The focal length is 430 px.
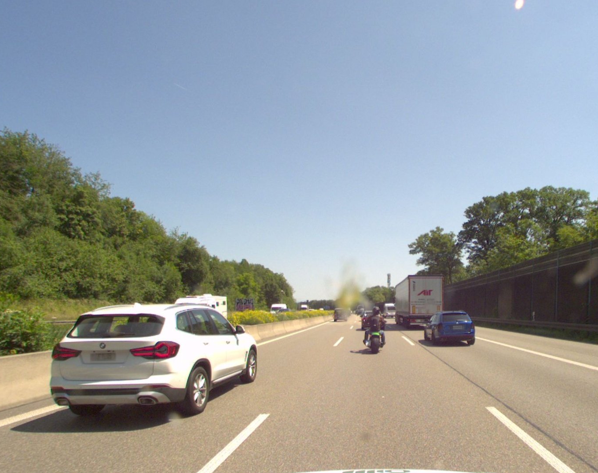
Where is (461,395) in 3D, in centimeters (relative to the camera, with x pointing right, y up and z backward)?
(286, -273, -682)

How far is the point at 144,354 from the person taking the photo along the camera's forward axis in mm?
5416

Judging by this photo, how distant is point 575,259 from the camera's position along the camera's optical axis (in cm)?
2223

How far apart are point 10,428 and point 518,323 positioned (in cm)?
2812

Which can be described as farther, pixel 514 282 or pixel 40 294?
pixel 40 294

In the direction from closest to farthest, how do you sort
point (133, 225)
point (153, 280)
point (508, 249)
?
point (508, 249) < point (153, 280) < point (133, 225)

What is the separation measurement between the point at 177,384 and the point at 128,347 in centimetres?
121

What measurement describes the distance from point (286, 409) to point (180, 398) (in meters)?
1.56

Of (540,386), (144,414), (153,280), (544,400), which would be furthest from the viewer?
(153,280)

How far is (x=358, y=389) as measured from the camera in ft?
25.5

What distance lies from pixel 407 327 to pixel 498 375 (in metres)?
24.1

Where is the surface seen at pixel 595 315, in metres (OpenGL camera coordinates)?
(15.20, -3.85, -19.42)

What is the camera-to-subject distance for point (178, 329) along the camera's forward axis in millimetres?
6873

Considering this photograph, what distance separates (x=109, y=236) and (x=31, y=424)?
7433 cm

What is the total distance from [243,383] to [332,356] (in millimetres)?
5823

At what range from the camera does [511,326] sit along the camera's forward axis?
28.3m

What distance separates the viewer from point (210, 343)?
717 centimetres

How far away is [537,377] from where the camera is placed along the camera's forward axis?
8.23m

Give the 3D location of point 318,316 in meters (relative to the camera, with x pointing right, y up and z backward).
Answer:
(2.59, -9.71, -51.66)

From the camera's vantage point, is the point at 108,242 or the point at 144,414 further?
the point at 108,242

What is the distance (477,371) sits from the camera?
9.40 meters

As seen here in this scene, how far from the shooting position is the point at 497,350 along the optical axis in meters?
14.3

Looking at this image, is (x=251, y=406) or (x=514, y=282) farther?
(x=514, y=282)
